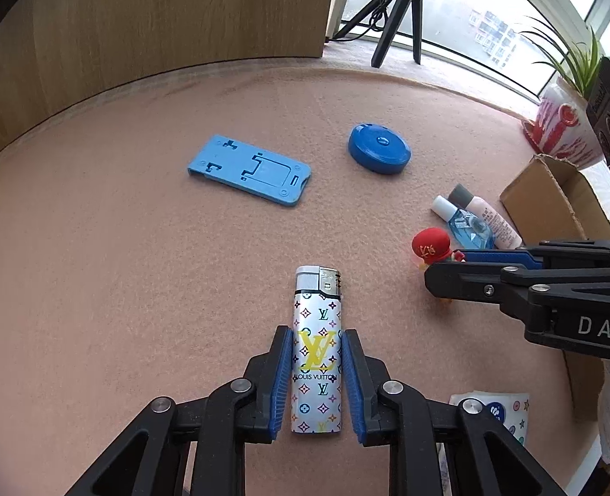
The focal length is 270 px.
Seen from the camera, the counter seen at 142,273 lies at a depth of 13 centimeters.
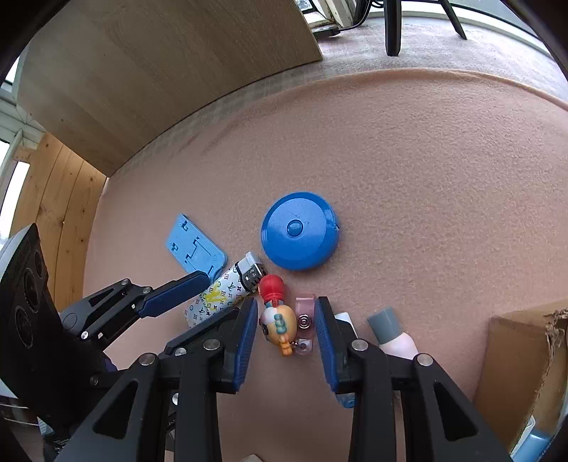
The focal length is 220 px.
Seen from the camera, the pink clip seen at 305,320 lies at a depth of 12 centimeters.
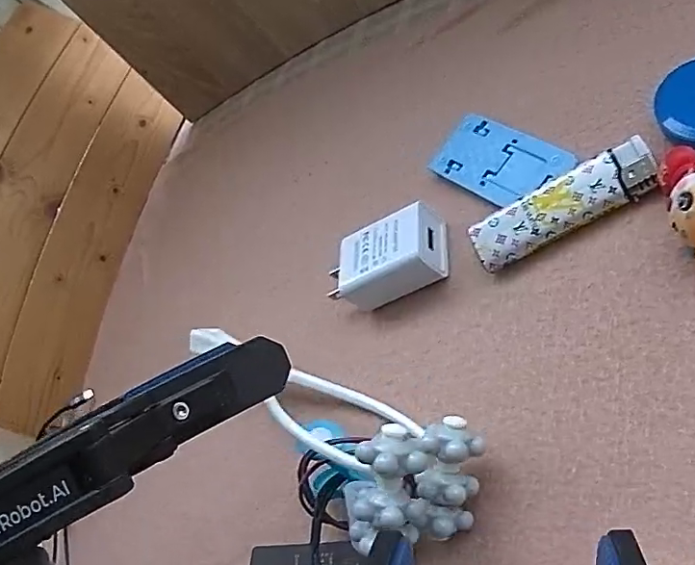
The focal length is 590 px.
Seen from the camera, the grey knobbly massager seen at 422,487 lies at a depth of 20 centimeters.
